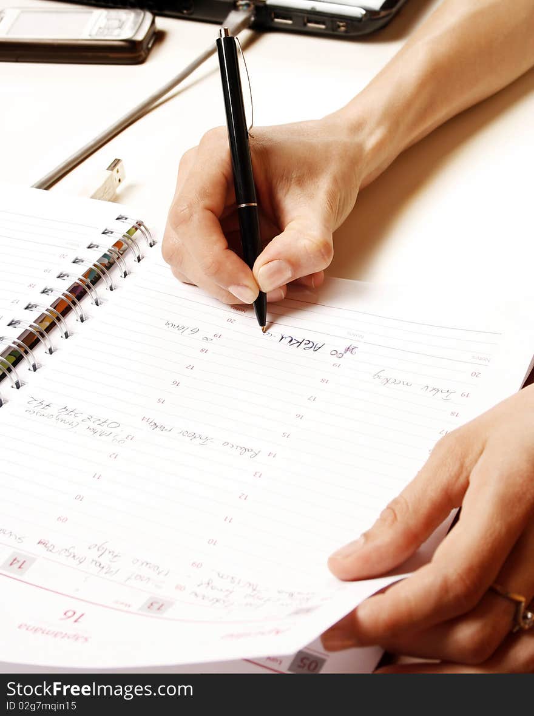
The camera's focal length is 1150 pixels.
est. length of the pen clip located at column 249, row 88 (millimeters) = 44
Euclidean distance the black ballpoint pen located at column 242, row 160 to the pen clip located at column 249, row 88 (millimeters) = 47
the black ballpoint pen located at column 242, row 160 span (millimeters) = 128
